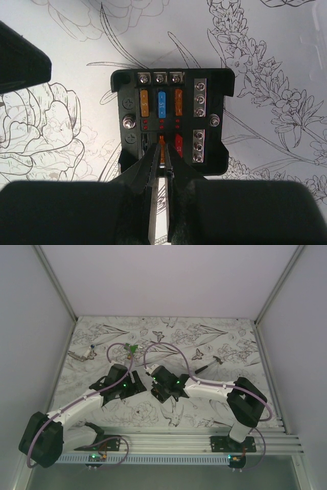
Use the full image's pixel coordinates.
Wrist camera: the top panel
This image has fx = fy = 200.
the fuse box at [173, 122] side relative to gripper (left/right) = Right
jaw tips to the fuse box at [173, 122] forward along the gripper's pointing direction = 0.020 metres
